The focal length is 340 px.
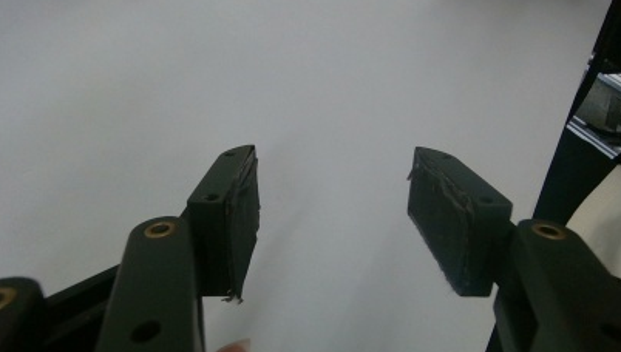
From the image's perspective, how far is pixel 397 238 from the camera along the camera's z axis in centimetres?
17.8

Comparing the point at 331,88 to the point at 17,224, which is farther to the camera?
the point at 331,88

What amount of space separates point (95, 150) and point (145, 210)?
4.0cm

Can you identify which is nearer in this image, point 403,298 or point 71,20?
point 403,298

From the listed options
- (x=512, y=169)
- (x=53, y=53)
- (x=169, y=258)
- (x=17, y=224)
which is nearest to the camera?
(x=169, y=258)

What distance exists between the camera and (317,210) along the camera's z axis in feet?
0.57

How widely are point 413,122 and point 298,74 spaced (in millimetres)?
78

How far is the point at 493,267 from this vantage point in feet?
0.26

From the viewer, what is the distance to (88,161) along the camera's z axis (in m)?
0.16

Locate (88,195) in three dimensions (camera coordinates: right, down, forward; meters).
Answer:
(-0.102, 0.009, 0.154)

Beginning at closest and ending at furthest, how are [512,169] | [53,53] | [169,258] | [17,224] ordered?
[169,258] < [17,224] < [53,53] < [512,169]

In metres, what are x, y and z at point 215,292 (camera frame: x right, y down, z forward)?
(-0.023, 0.029, 0.082)

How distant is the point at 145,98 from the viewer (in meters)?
0.18

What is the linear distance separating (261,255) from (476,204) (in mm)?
109

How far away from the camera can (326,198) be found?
0.18 metres

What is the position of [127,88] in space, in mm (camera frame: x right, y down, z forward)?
(-98, -47, 179)

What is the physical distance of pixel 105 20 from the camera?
194 millimetres

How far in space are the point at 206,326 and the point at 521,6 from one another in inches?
13.57

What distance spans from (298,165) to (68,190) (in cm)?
10.9

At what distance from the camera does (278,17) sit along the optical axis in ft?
0.73

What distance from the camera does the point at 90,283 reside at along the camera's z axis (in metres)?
0.07

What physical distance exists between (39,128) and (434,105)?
22.2cm

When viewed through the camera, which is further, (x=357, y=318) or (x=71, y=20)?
(x=71, y=20)
